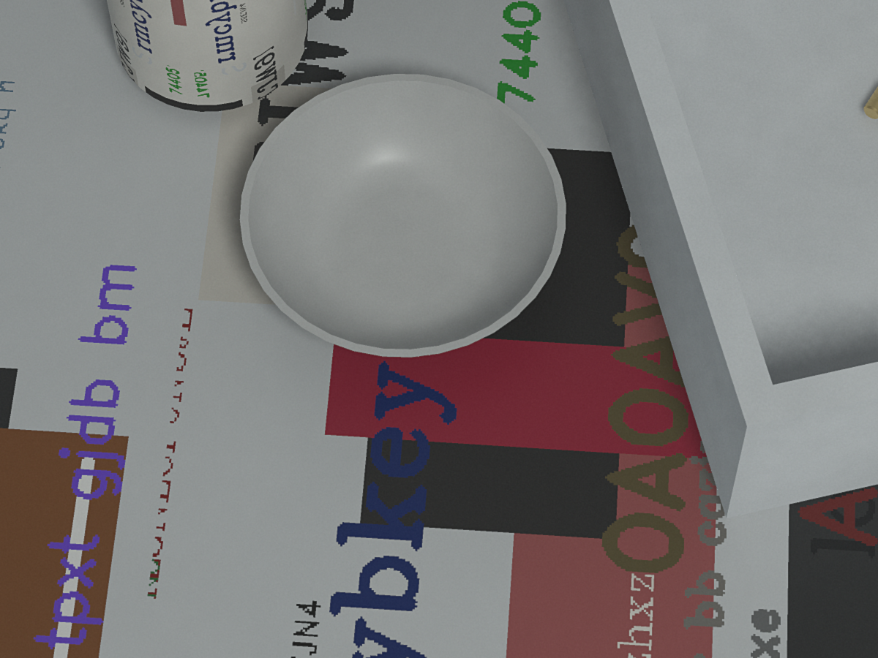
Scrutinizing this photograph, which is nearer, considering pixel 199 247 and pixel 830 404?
pixel 830 404

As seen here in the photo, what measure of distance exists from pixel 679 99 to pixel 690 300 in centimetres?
12.2

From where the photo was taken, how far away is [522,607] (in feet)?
3.078

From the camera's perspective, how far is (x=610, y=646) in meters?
0.931

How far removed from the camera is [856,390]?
89.2 cm

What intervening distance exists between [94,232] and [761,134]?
250 mm

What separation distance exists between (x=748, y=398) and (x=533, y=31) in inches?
8.51

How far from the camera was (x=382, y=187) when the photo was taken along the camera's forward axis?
1010 millimetres

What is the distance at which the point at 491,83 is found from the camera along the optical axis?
1035mm

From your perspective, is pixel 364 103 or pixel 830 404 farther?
pixel 364 103

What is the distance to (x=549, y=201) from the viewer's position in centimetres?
98.2

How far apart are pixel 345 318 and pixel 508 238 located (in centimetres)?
6.7

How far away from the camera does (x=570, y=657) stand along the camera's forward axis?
93.0 centimetres

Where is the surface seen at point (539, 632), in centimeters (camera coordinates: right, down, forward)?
(3.4, 10.4, 93.4)

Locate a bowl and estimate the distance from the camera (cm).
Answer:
(402,215), 100.5 cm

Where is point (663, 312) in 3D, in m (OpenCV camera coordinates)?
(0.081, -0.006, 0.986)

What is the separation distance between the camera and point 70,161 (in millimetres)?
1020
